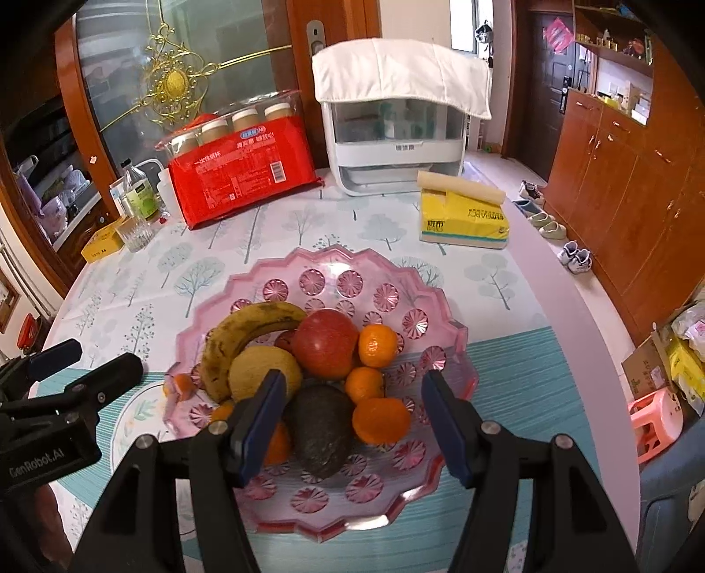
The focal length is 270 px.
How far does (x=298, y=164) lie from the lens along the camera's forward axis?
474 mm

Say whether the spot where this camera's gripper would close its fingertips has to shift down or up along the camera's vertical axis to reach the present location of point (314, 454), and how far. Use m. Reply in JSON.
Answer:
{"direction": "down", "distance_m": 0.076}

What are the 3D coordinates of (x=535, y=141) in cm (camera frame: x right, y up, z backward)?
(191.2, 170.4, -195.9)

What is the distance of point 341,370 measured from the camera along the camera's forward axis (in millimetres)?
226

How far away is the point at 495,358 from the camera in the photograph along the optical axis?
26.5 centimetres

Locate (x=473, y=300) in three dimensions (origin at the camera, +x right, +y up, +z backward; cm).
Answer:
(15.0, 0.3, -31.6)

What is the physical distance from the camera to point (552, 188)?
1.516m

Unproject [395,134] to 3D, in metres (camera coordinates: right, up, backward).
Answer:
(0.069, 0.282, -0.383)

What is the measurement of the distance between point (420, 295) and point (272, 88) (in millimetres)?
605

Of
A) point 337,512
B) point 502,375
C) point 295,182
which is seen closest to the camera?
point 337,512

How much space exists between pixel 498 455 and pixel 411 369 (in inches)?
7.10

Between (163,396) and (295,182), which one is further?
(295,182)

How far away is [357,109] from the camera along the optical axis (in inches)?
13.79

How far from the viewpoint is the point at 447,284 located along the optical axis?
335mm

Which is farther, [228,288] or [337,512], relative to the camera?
[228,288]

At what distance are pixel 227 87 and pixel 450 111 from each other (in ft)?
1.650

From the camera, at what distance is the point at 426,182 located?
1.165 feet

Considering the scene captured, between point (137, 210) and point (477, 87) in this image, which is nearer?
point (477, 87)

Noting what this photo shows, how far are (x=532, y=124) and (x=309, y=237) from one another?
10.025 ft

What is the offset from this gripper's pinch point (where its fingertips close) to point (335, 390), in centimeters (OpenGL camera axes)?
(-1.6, -3.5, -8.5)

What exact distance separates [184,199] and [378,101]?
40.5 cm

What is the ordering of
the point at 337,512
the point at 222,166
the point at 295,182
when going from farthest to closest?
the point at 295,182 > the point at 222,166 > the point at 337,512

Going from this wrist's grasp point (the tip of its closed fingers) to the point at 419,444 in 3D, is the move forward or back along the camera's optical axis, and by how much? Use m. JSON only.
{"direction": "forward", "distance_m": 0.051}

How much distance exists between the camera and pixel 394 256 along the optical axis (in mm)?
375

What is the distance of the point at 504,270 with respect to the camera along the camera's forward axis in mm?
343

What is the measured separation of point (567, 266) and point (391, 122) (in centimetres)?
158.0

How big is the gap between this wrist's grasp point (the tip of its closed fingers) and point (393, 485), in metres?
0.100
